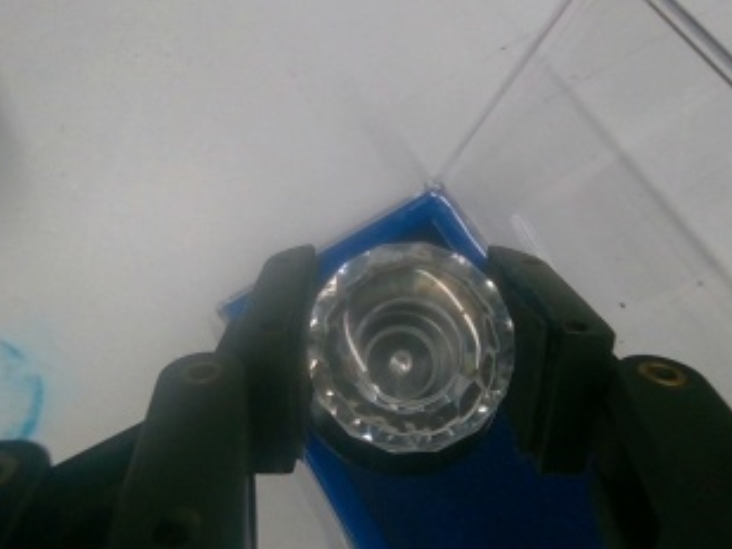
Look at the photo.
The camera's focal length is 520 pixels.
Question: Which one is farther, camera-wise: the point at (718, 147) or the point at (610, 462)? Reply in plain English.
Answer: Of the point at (718, 147) and the point at (610, 462), the one sitting further away is the point at (718, 147).

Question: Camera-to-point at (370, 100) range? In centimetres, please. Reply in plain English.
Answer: The image puts the point at (370, 100) at a depth of 20.7 centimeters.

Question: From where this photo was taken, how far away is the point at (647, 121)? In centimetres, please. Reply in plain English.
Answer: From the look of it, the point at (647, 121) is 20.6 centimeters from the camera.

